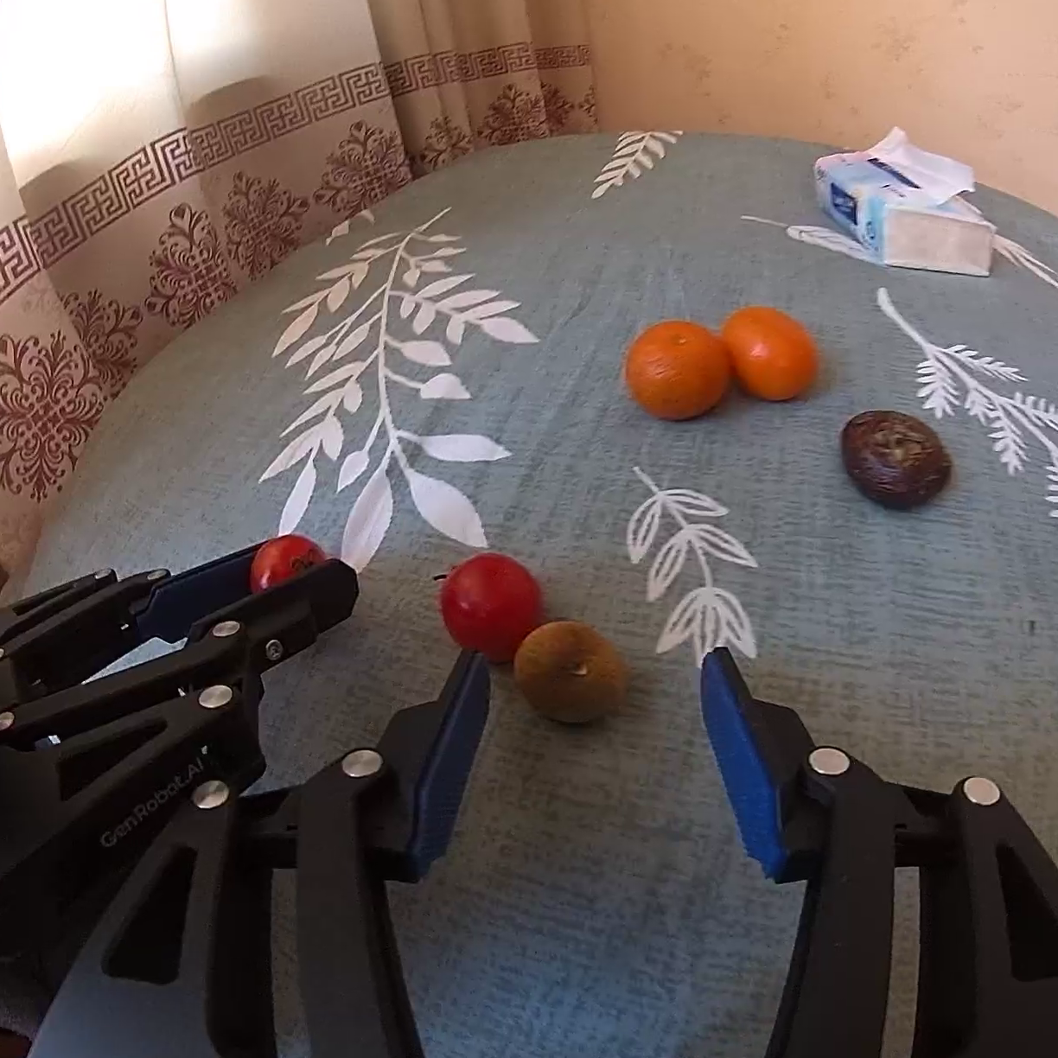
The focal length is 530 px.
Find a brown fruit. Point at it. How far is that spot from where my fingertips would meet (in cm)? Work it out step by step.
Where the fingertips would meet: at (594, 676), depth ≈ 12.9 cm
Brown fruit: at (571, 672), depth ≈ 12.1 cm
Ahead = object depth - fingertip depth = 12.1 - 12.9 = -0.8 cm
Right of the fingertips ≈ -0.5 cm
Down from the fingertips ≈ -0.3 cm
Straight-line distance = √(ahead² + right² + down²) = √((-0.8)² + (-0.5)² + (-0.3)²) = 1.0 cm
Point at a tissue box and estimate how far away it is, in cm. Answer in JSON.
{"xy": [908, 213], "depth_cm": 23.7}
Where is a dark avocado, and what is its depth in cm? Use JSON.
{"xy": [895, 457], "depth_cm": 15.1}
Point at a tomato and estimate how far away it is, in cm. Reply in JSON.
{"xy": [286, 561], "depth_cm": 13.6}
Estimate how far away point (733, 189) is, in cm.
35.9
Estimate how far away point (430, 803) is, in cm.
7.1
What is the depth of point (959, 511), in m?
0.155
